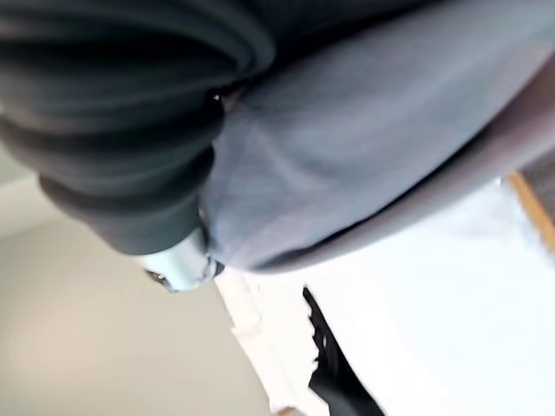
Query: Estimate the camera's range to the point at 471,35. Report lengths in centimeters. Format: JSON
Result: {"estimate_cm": 9.5}
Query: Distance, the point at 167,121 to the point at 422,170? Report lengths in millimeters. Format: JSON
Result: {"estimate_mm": 91}
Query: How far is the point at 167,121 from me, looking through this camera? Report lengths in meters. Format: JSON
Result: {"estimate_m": 0.070}
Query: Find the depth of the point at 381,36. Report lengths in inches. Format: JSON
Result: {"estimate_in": 3.2}
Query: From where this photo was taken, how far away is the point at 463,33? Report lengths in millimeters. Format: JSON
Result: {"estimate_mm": 93}
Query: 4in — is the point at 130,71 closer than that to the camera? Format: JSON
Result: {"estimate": true}
